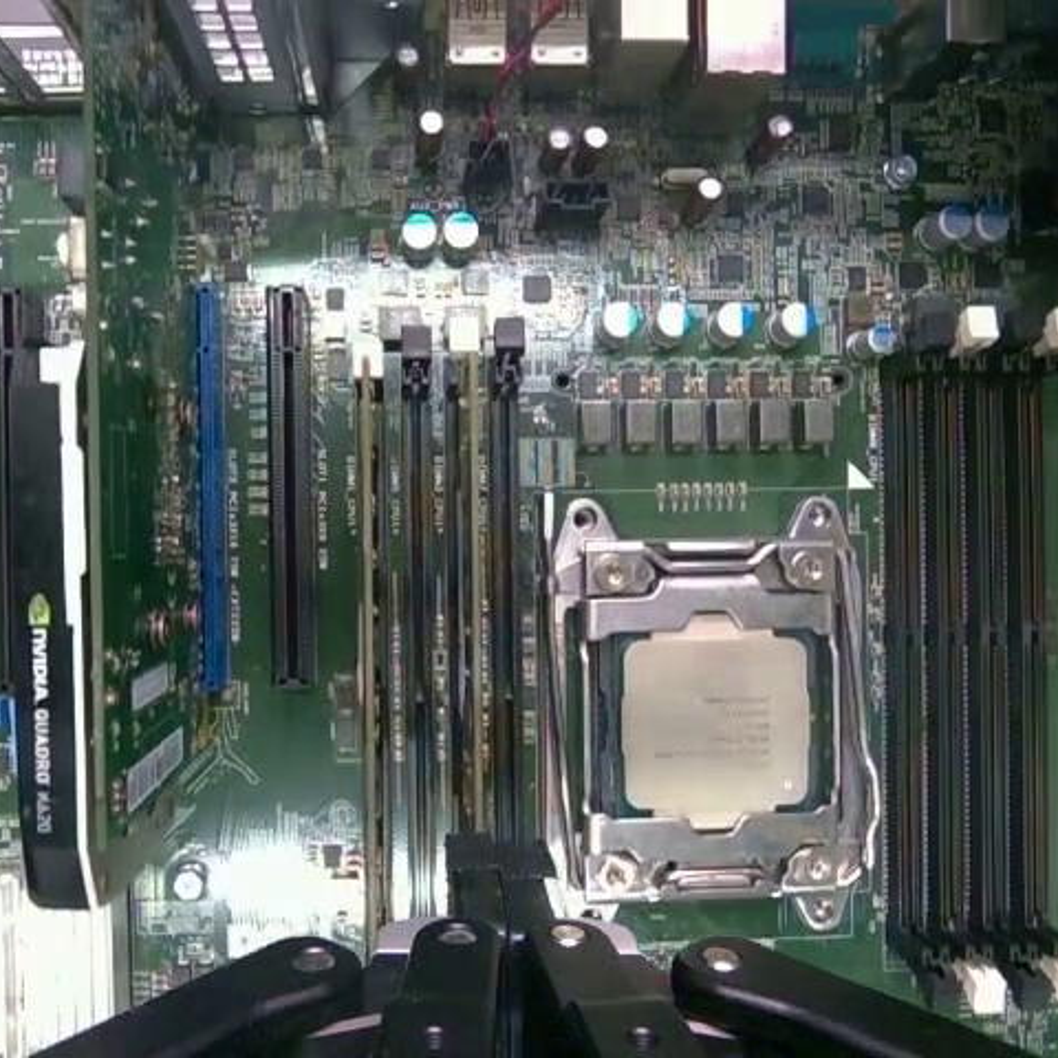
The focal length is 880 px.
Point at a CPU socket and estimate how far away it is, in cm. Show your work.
Position in the image: (710, 677)
Opposite edges: (710, 541), (710, 895)
Size in the image = 895 − 541 = 354 px
Real size ≈ 8.2 cm
Depth = focal length × real size / size in the image = 880 × 8.2 / 354 = 20.4 cm
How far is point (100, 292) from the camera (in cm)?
13.1
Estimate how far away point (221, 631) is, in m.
0.20
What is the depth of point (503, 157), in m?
0.19
